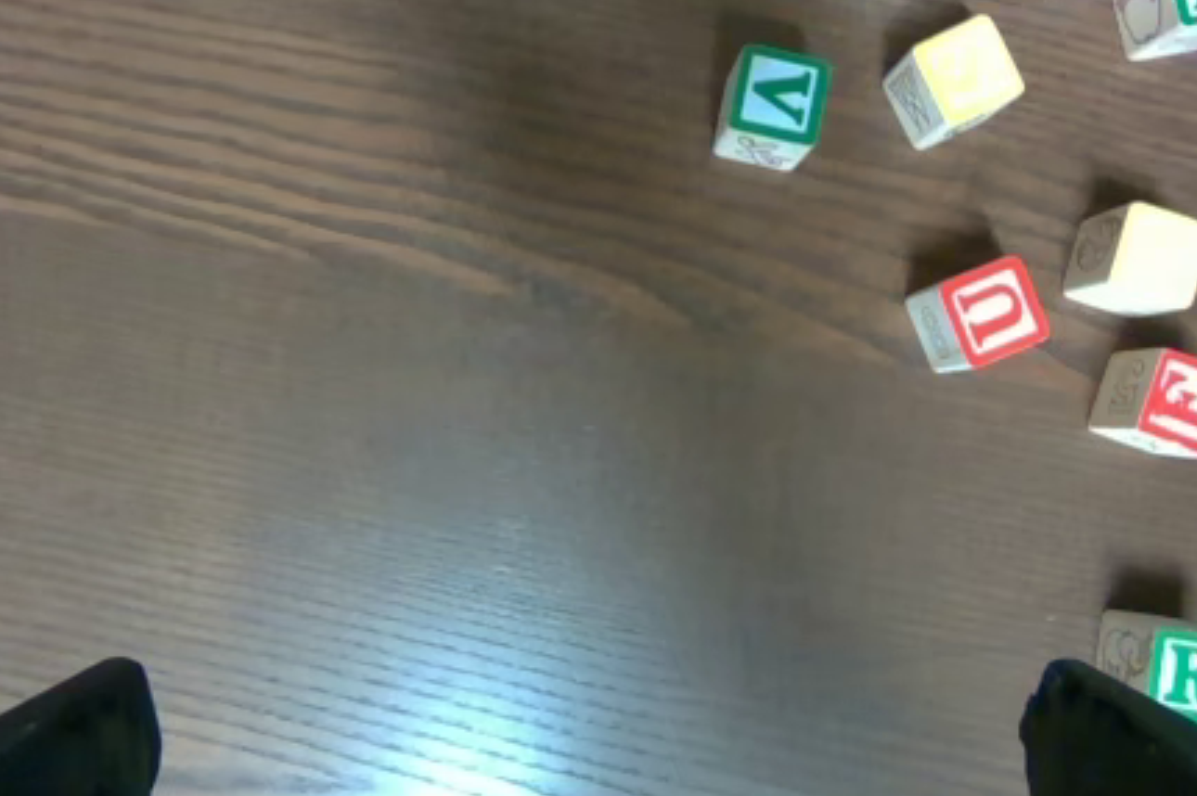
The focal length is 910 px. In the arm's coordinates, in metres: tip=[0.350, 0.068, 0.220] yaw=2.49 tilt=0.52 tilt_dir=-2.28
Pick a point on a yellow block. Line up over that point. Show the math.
Yellow block: pixel (961, 57)
Spot straight below the gripper: (555, 529)
Error right in the image ≈ 0.132 m
Error up in the image ≈ 0.161 m
Image right, in the arm's axes = (cos(yaw), sin(yaw)) = (cos(2.49), sin(2.49)) = (-0.795, 0.606)
Image up, in the arm's axes = (-sin(yaw), cos(yaw)) = (-0.606, -0.795)
Move = error right * image right + error up * image up = 0.132 * (-0.795, 0.606) + 0.161 * (-0.606, -0.795) = (-0.203, -0.048) m
Target = tip + move = (0.350, 0.068) + (-0.203, -0.048) = (0.147, 0.020) m
Distance to move = sqrt((-0.203)^2 + (-0.048)^2) = 0.209 m
Already lined up (within 0.02 m)? 0.209 >= 0.02, so no
